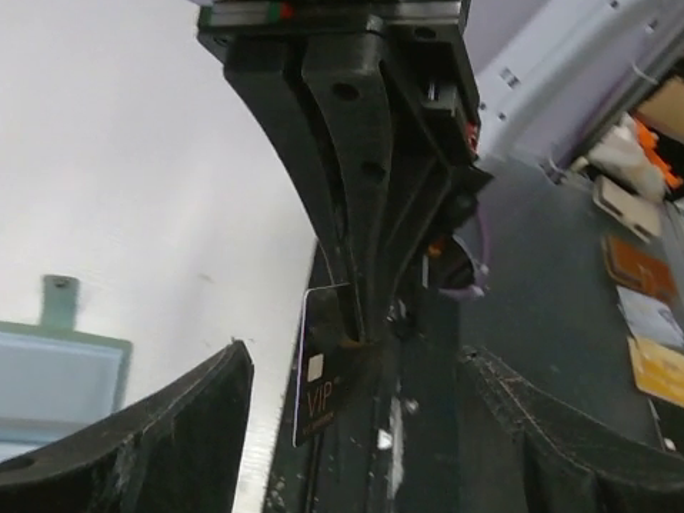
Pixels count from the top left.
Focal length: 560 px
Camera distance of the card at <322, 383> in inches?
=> The z-distance from the camera to the card at <322, 383> is 7.8 in.
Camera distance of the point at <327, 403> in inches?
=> The z-distance from the camera to the point at <327, 403> is 8.0 in.
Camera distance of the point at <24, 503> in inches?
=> The z-distance from the camera to the point at <24, 503> is 2.1 in.
